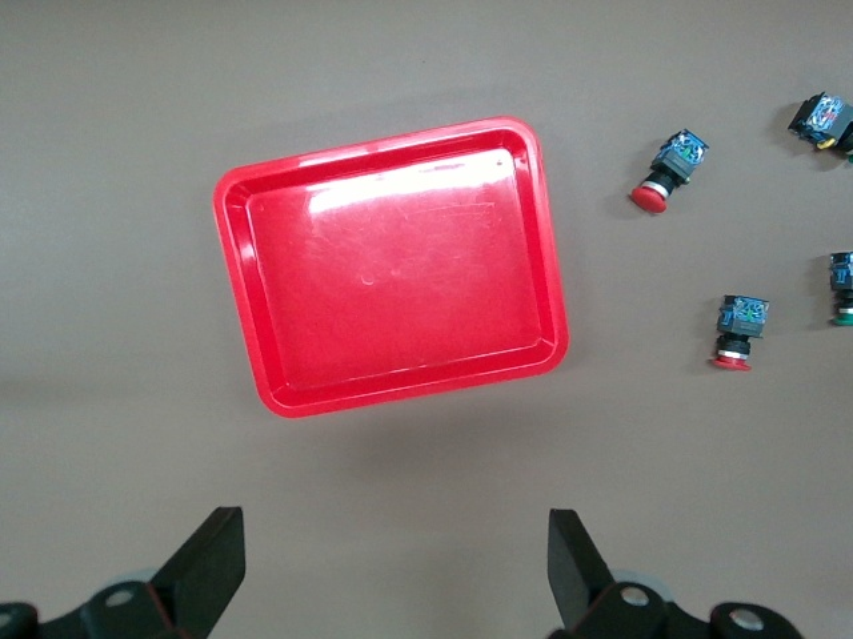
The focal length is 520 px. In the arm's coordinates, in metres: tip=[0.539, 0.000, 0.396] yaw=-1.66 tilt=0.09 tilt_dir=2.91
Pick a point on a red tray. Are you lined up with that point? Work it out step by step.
Red tray: at (393, 266)
Going straight down, the gripper lands at: (425, 318)
Gap right in the picture ~ -0.032 m
Gap up in the picture ~ 0.055 m
Picture right, in the arm's axes = (cos(yaw), sin(yaw)) = (cos(-1.66), sin(-1.66)) = (-0.089, -0.996)
Picture up, in the arm's axes = (-sin(yaw), cos(yaw)) = (0.996, -0.089)
Move = gap right * picture right + gap up * picture up = -0.032 * (-0.089, -0.996) + 0.055 * (0.996, -0.089) = (0.058, 0.027) m
New position = tip + move = (0.539, 0.000) + (0.058, 0.027) = (0.597, 0.027) m
Distance to move = sqrt(0.058**2 + 0.027**2) = 0.064 m
Lined up (within 0.02 m)? 0.064 >= 0.02, so no
